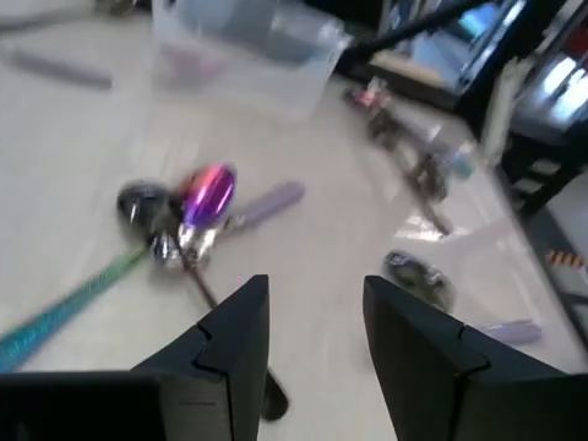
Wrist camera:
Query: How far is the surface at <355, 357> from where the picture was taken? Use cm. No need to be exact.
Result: 27 centimetres
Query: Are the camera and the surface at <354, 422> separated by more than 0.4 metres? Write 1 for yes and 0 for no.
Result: 0
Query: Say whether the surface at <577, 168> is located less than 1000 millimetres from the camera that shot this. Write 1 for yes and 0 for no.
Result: 1
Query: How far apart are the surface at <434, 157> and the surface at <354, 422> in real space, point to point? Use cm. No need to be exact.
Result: 35 centimetres
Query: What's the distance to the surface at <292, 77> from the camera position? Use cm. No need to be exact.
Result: 43 centimetres
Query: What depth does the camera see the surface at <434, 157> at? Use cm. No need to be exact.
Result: 49 centimetres
